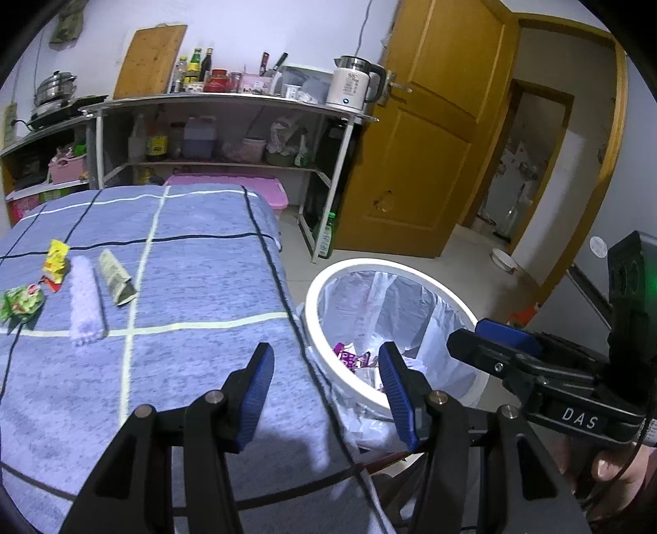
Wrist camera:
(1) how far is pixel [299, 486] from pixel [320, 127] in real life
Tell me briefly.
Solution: Estimated: 1.414 m.
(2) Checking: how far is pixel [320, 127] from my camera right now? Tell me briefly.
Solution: Roughly 1.166 m from the viewpoint.
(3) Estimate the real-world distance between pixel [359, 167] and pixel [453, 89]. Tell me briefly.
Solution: Looks like 0.692 m.
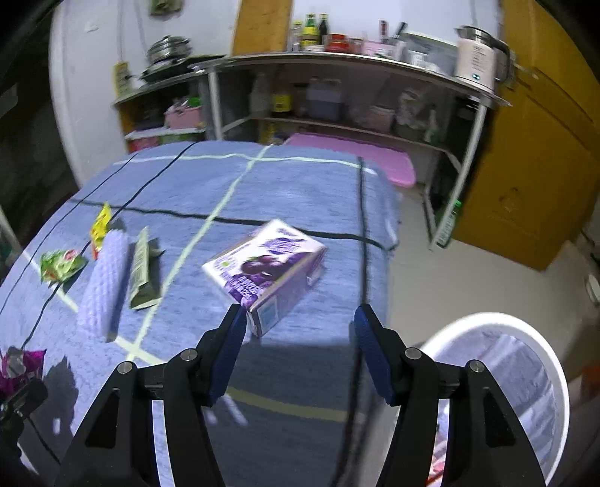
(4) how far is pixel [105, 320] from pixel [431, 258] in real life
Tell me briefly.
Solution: Estimated: 1.071 m.
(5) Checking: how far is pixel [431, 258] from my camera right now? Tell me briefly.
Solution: Roughly 0.902 m from the viewpoint.
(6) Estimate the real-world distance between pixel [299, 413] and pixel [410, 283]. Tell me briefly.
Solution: Looks like 0.831 m.
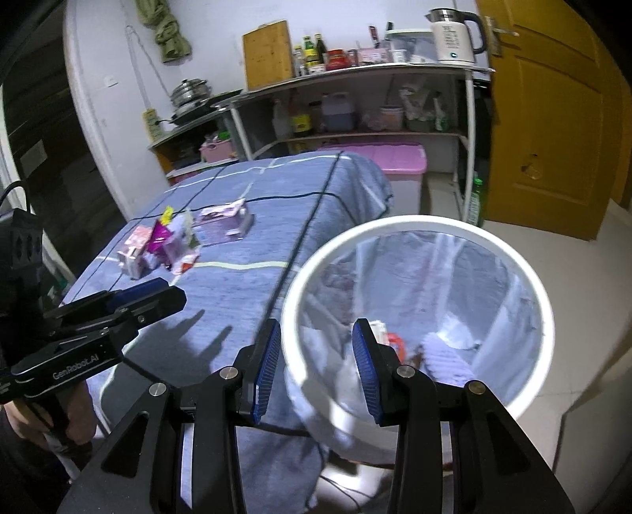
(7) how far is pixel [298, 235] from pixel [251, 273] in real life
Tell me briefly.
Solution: Estimated: 0.072 m.
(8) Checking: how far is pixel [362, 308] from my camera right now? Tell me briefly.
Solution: Roughly 0.308 m from the viewpoint.
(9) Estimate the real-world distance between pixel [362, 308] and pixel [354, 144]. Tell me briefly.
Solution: Looks like 1.058 m.
